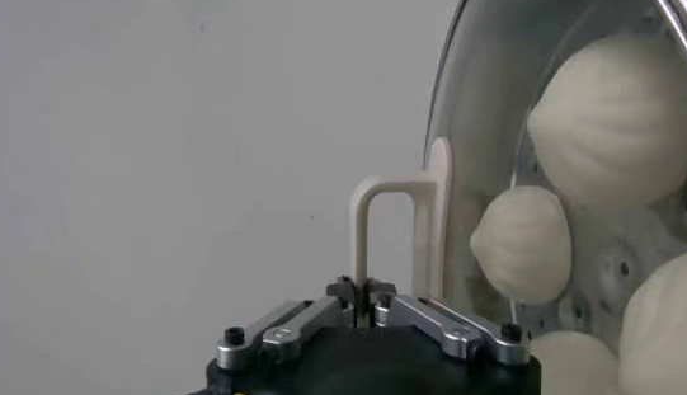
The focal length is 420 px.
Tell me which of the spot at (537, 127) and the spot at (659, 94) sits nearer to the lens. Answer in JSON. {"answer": "spot at (659, 94)"}
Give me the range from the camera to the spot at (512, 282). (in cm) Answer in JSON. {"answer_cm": 27.5}
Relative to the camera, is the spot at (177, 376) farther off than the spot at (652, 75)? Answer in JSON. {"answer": true}
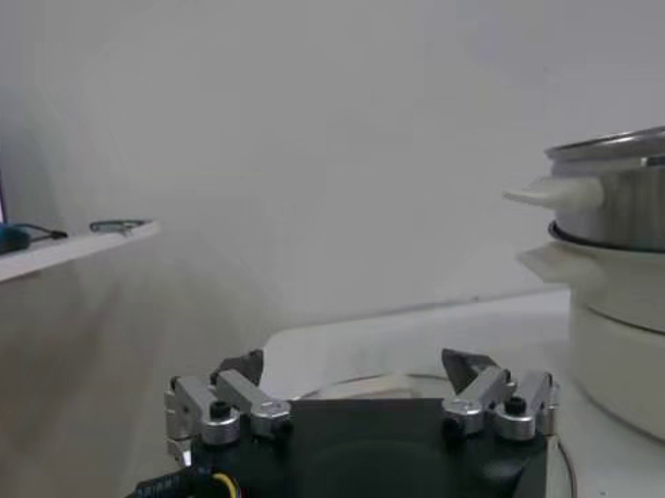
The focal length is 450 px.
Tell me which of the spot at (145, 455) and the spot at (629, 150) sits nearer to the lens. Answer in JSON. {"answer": "spot at (629, 150)"}
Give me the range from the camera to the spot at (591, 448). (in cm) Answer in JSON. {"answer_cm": 33.0}
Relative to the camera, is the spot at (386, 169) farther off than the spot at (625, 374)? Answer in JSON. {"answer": true}
